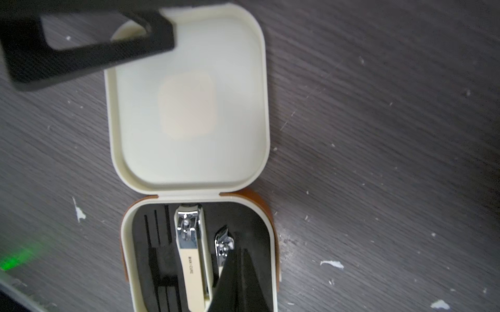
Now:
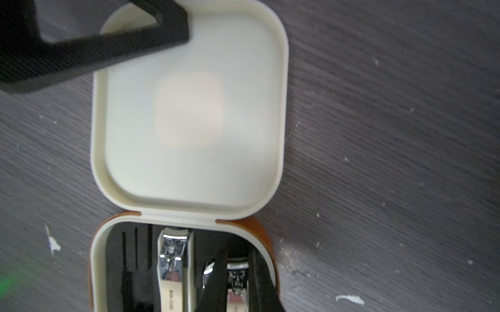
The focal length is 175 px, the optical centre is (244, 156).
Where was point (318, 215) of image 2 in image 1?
[307, 192]
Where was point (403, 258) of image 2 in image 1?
[377, 230]
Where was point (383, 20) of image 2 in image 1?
[369, 24]
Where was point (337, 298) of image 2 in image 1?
[321, 263]
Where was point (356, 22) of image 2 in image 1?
[346, 25]
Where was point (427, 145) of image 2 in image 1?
[402, 135]
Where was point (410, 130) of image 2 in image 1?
[388, 121]
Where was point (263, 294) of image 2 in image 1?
on the gripper
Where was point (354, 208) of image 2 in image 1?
[338, 187]
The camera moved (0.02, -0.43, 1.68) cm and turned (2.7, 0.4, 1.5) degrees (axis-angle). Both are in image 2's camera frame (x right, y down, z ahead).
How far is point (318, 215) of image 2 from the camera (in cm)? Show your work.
In image 1: (307, 192)
Lens distortion: small
Corrected for the turn = (307, 192) rotated by (-2.7, -0.4, -1.5) degrees = (307, 199)
Shift in y = 199 − 215 = -16 px
Pixels from centre = 199 − 156 = 43 px
Depth = (focal length × move down − pixels from centre × move ahead) ÷ shift = (175 × (-0.43) − 43 × 1.68) ÷ (-16) = (-75.25 − 72.24) ÷ (-16) = -147.49 ÷ (-16) = 9.2 cm
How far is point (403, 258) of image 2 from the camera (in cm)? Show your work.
In image 1: (377, 230)
Lens distortion: small, but non-square pixels can throw off triangulation
Depth by eye ≈ 9.8 cm
